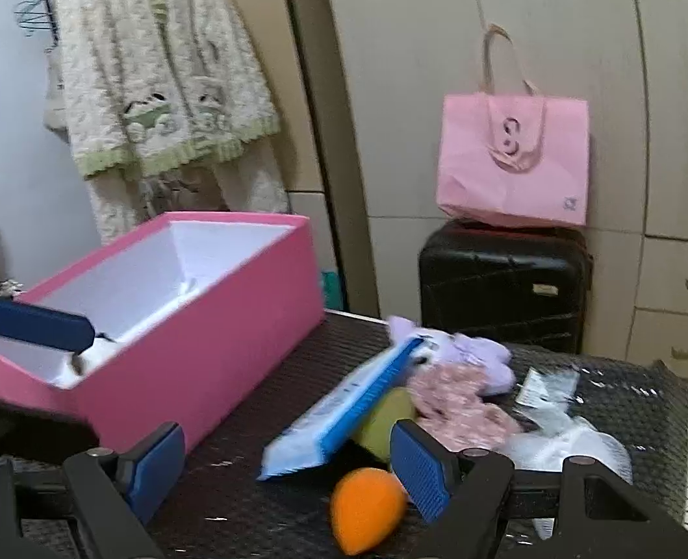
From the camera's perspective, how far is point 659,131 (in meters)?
0.85

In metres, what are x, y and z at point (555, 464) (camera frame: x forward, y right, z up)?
(0.237, 0.120, -0.099)

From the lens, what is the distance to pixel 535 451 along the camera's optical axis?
254 mm

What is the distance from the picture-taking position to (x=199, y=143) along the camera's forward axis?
3.740ft

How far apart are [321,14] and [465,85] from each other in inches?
21.44

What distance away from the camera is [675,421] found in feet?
0.96

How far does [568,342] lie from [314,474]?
30.17 inches

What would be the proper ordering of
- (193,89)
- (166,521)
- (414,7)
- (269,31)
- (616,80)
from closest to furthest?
(166,521)
(616,80)
(414,7)
(193,89)
(269,31)

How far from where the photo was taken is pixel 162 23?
103.2cm

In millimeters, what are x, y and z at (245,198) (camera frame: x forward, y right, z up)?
(1408, -287, 242)

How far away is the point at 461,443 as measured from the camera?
0.885ft

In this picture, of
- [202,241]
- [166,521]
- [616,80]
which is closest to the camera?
[166,521]

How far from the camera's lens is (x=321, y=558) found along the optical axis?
25.0cm

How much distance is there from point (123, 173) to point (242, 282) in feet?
2.82

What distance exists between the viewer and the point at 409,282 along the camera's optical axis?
50.93 inches

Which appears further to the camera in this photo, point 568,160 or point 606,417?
point 568,160

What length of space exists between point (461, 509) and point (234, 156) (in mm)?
1276

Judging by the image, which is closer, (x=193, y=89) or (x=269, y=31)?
(x=193, y=89)

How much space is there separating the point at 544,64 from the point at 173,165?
875 mm

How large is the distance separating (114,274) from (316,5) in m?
1.11

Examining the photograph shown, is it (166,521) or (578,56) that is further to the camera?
(578,56)

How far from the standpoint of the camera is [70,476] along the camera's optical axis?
0.07 m

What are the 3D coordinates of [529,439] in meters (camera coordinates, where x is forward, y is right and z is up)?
(0.267, 0.114, -0.093)
